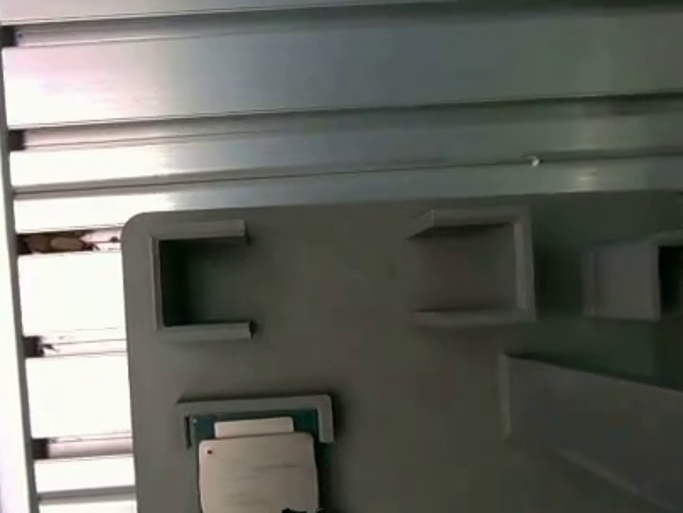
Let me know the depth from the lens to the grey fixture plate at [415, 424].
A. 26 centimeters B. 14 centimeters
A. 26 centimeters

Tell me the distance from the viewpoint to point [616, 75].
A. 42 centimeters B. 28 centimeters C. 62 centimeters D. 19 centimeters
B. 28 centimeters

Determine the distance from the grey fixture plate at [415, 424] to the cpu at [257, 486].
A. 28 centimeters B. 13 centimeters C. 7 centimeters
C. 7 centimeters

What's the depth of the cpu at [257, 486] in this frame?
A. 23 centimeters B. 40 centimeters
A. 23 centimeters

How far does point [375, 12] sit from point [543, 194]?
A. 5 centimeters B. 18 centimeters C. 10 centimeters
C. 10 centimeters

